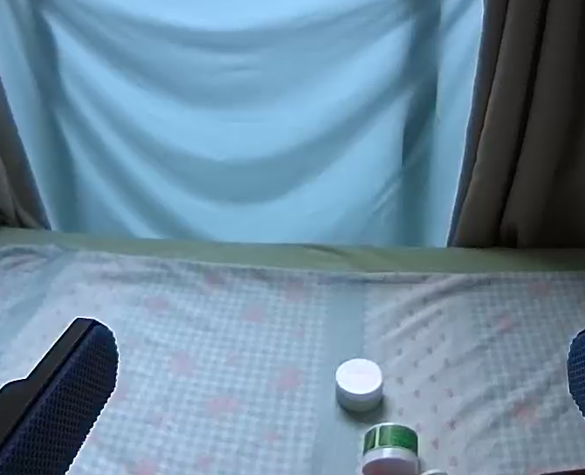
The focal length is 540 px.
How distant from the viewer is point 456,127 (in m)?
1.144

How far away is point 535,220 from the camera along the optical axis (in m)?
1.039

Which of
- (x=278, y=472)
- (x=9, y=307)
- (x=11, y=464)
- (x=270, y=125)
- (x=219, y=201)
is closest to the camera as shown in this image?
(x=11, y=464)

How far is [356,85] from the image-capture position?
114.4cm

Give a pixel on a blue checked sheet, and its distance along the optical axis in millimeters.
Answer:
(215, 335), 884 millimeters

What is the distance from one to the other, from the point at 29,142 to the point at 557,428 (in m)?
1.366

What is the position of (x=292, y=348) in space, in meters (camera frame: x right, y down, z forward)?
(-0.001, 0.179, 0.852)

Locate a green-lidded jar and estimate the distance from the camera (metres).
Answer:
(390,450), 0.612 metres

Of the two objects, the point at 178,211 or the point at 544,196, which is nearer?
the point at 544,196

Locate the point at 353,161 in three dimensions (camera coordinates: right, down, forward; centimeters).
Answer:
(14.1, -17.8, 123.8)

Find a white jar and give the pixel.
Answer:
[360, 383]

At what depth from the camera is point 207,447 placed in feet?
2.270

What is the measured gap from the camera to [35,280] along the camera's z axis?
101.3 cm

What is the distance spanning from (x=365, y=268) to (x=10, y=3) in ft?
3.547

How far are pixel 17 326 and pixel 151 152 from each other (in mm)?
578

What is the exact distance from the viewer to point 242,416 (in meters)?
0.740

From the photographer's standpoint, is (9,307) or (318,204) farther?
(318,204)

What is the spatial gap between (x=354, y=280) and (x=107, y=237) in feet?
1.807

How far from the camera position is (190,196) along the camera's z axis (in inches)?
52.96

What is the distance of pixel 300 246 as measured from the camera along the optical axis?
109.7 centimetres
